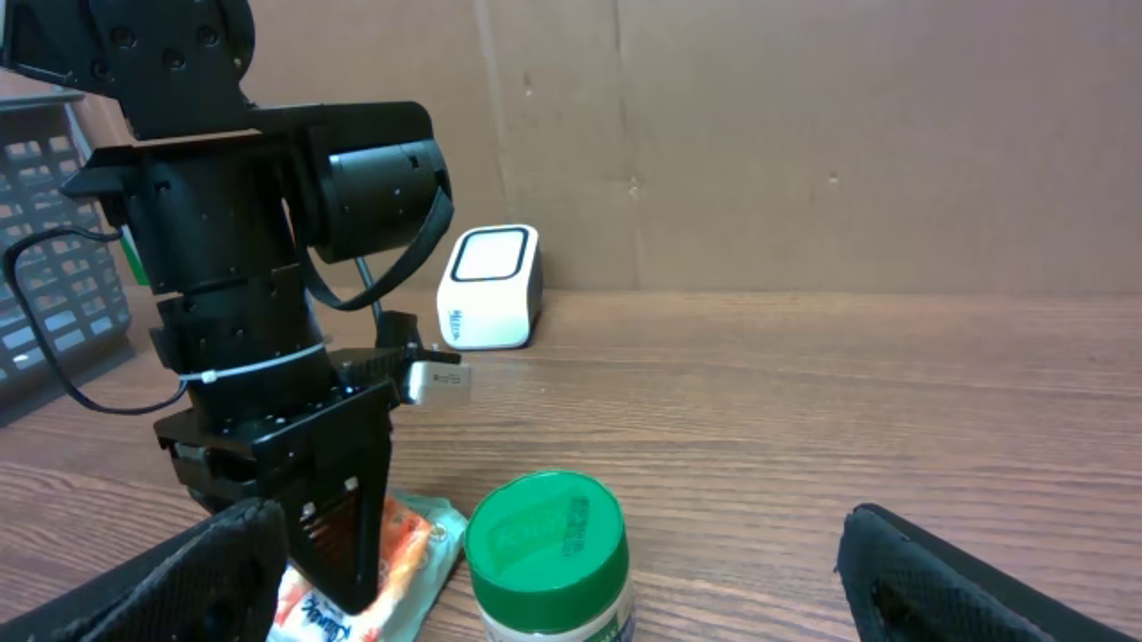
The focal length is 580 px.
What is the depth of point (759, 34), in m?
0.505
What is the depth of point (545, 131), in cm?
61.0
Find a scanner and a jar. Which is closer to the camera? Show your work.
Scanner: pixel (488, 284), depth ≈ 55.1 cm
Jar: pixel (554, 553), depth ≈ 22.3 cm
Depths: 22.3 < 55.1
Answer: jar
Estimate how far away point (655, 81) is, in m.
0.550
